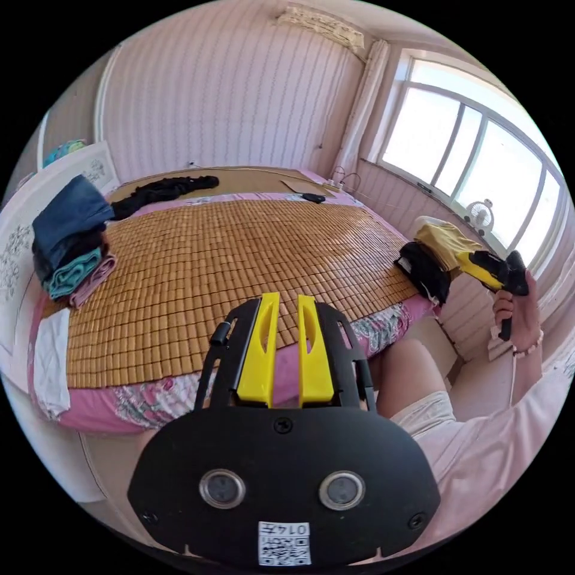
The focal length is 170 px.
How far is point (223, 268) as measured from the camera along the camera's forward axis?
545mm

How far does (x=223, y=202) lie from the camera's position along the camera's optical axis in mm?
874

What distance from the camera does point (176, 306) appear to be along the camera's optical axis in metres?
0.42

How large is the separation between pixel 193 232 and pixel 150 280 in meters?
0.30

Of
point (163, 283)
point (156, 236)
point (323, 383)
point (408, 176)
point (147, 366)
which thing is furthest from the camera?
point (408, 176)

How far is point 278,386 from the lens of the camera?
0.36m

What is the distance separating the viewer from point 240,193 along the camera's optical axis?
1006mm

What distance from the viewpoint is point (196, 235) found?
63.6 centimetres

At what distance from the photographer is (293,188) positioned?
122.3cm

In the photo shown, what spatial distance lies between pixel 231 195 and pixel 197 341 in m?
0.97

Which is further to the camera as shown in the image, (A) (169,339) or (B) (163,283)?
(B) (163,283)

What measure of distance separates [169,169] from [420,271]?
241.7 cm

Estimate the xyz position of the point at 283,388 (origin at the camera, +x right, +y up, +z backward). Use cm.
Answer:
(-1.6, -22.5, -36.1)

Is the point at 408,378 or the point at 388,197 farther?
the point at 388,197

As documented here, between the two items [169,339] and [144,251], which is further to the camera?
[144,251]

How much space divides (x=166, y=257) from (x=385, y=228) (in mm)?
1381

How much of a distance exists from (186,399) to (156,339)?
17.2cm

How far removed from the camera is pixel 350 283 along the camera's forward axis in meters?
0.62

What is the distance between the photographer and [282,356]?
400 mm

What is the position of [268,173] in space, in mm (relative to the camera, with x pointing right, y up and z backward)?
(-218, 1214, -1459)

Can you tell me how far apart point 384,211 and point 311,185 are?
3.224 feet

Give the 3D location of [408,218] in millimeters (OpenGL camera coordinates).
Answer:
(1293, 812, -1453)

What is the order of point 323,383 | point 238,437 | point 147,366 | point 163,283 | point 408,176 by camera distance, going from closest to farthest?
point 238,437, point 323,383, point 147,366, point 163,283, point 408,176
